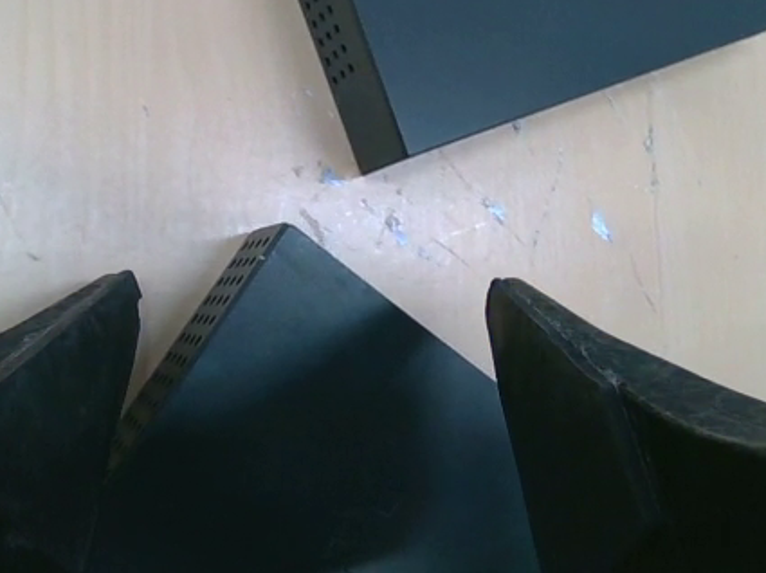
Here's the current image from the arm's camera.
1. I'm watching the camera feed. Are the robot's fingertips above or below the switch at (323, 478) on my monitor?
Above
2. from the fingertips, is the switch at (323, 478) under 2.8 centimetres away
No
